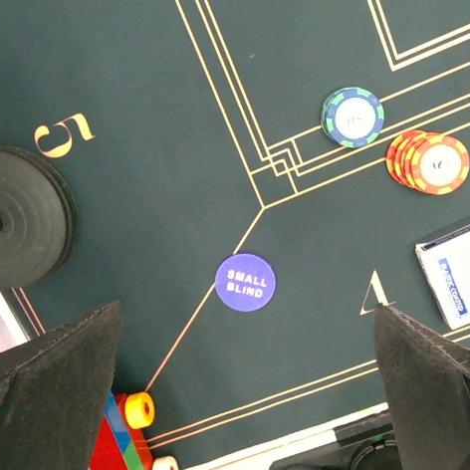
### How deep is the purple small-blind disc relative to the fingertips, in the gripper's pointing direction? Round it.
12 cm

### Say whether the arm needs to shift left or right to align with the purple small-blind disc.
left

